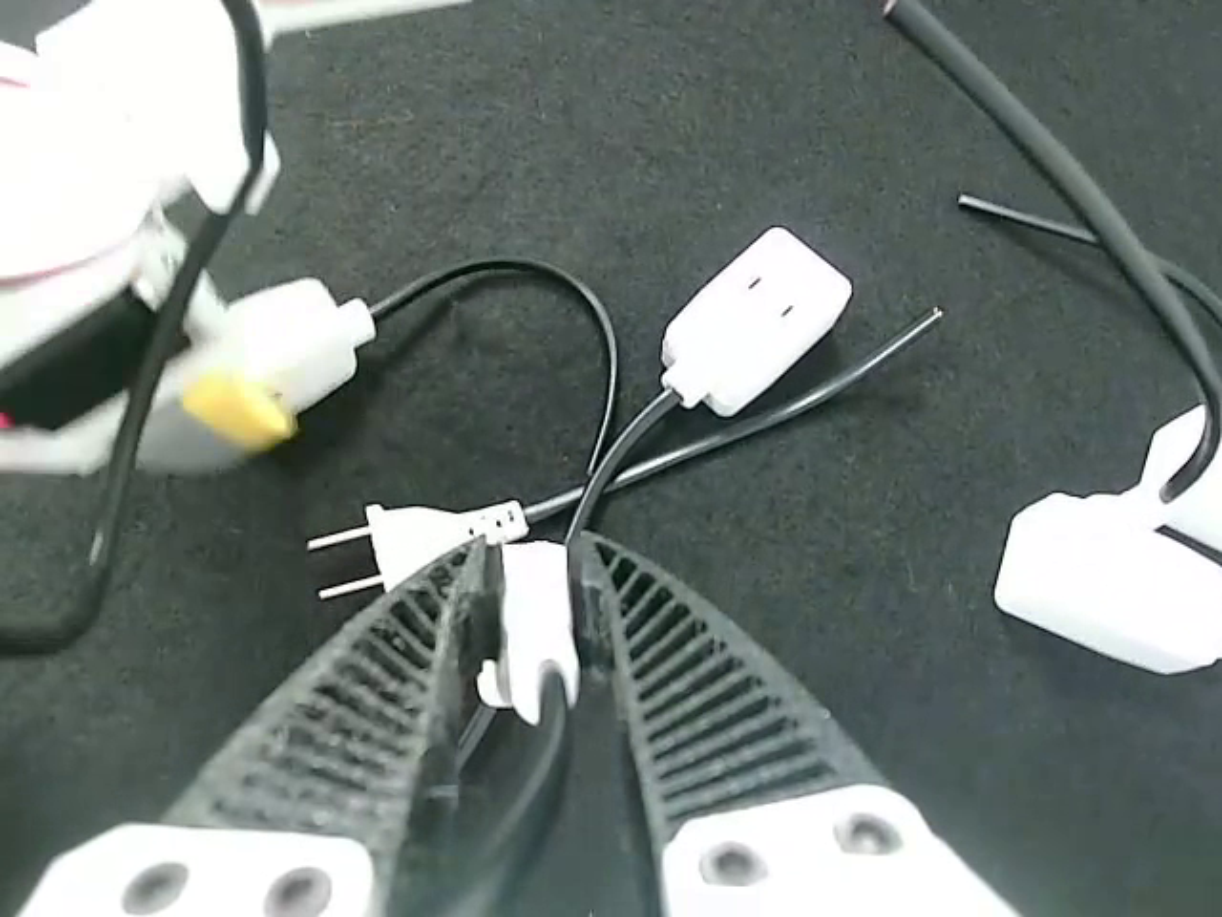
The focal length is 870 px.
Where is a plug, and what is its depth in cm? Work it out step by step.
Location: (778, 297)
Edge pixels: (676, 393), (820, 258)
Size in the image = sqrt((820 - 676)^2 + (393 - 258)^2) = 197 px
Actual size: about 5.5 cm
Depth = focal length * actual size / size in the image = 870 * 5.5 / 197 = 24.3 cm
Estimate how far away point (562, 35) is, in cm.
29.2
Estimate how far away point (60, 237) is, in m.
0.13
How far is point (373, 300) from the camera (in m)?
0.25
